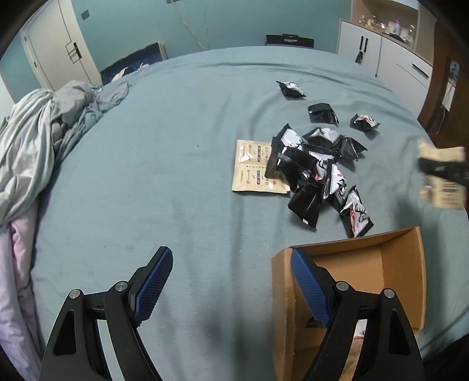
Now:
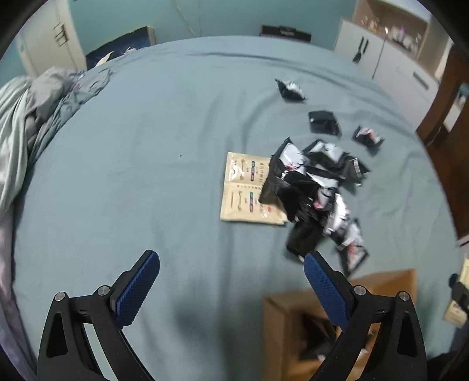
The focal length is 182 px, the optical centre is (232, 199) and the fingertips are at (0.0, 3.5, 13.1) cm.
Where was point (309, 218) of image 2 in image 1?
[309, 186]
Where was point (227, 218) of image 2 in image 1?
[238, 189]
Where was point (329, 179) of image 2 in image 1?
[325, 155]
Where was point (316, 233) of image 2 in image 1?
[317, 199]
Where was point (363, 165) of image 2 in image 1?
[359, 144]
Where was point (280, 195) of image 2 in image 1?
[282, 167]
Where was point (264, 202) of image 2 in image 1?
[269, 177]
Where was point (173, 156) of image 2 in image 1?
[188, 148]
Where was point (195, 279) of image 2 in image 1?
[210, 243]
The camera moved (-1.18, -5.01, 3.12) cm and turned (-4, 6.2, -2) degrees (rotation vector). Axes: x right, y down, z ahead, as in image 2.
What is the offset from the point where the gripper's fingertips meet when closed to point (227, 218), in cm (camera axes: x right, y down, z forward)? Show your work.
Same point in image 1: (238, 189)
Lens distortion: small
Without the rotation = (238, 189) rotated by (4, -6.2, 2) degrees = (219, 176)
Parallax in y = 176 - 218 = -42 px
Pixels from centre = 176 - 199 = -23 px
Depth = (focal length * move down - pixels from centre * move ahead) / parallax = (182 * (-5.01) - (-23) * 3.12) / (-42) = (-911.82 - (-71.76)) / (-42) = -840.06 / (-42) = 20.0 cm
Right of the camera = (x - centre x) * depth / focal length = (227 - 232) * 20.0 / 182 = -0.5 cm
Down from the camera = (y - centre y) * depth / focal length = (218 - 199) * 20.0 / 182 = 2.1 cm
From the fingertips = (right, down, depth) - fingertips = (-0.5, 2.1, 20.0) - (0.0, 3.5, 13.1) = (-0.5, -1.4, 6.9) cm
Would the fingertips close on that exact spot? no
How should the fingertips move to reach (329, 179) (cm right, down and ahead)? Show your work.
Same point in image 1: (325, 155)
Lens distortion: too large to triangulate
Depth ≈ 20.2 cm
Right of the camera ≈ 12.1 cm
Down from the camera ≈ -2.5 cm
From the fingertips = (right, down, depth) - fingertips = (12.1, -2.5, 20.2) - (0.0, 3.5, 13.1) = (12.1, -6.0, 7.1) cm
Would the fingertips close on that exact spot? no
